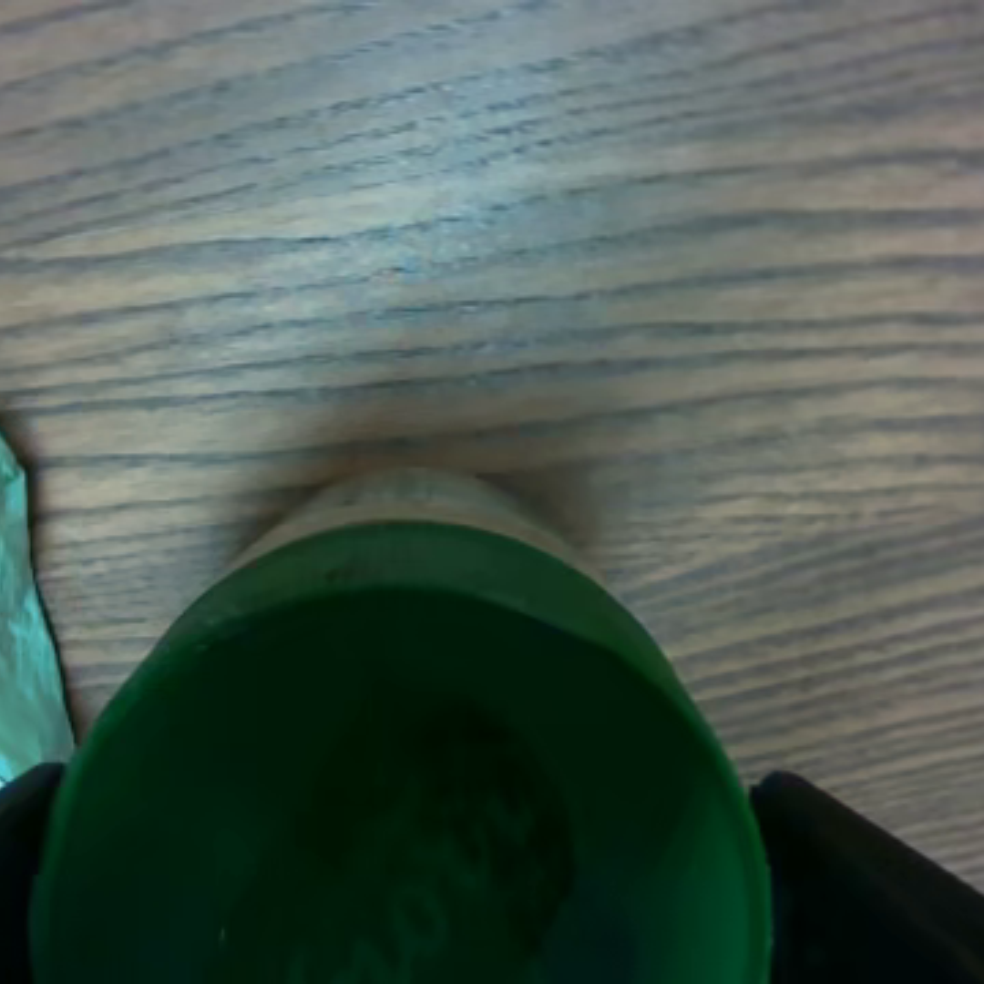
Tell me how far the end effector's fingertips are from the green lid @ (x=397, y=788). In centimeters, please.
2.5 centimeters
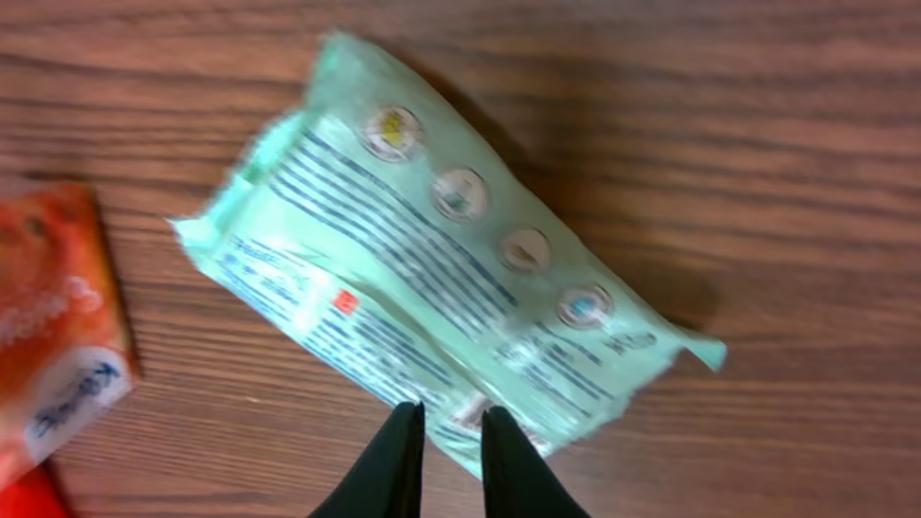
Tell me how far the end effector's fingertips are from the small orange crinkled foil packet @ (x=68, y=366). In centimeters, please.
12.5 centimeters
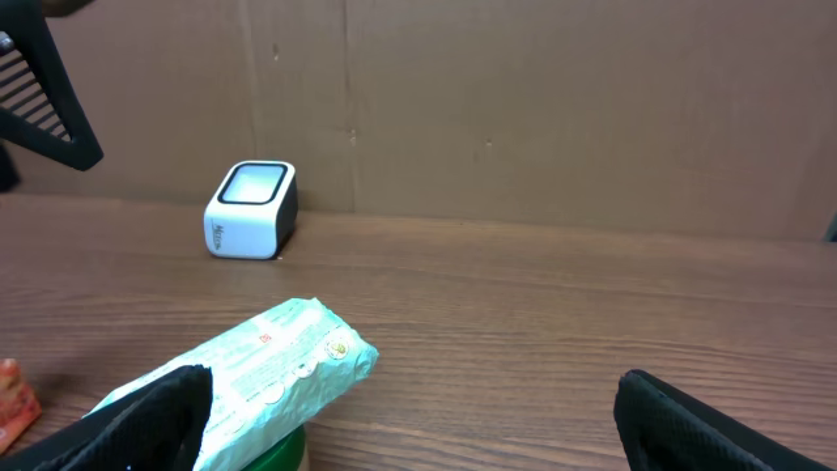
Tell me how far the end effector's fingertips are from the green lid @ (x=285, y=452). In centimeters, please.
13.7 centimeters
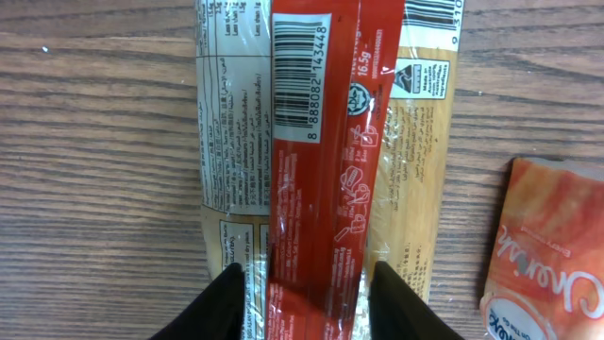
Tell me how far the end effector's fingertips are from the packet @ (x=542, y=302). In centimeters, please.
8.2 centimeters
